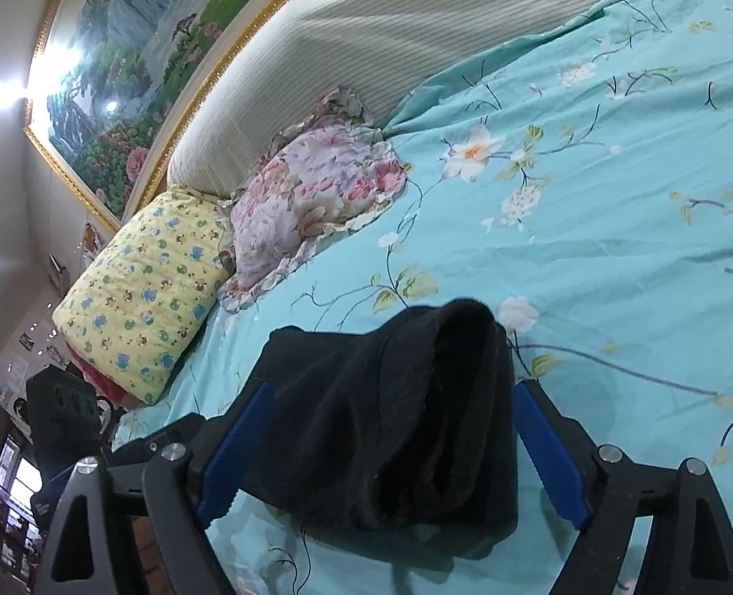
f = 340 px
Input: Work out whether the yellow patterned pillow or the spot at pixel (506, 427) is the more distant one. Reply in plain English. If something is missing from the image, reply skip.
Output: Seen from the camera, of the yellow patterned pillow and the spot at pixel (506, 427) the further one is the yellow patterned pillow.
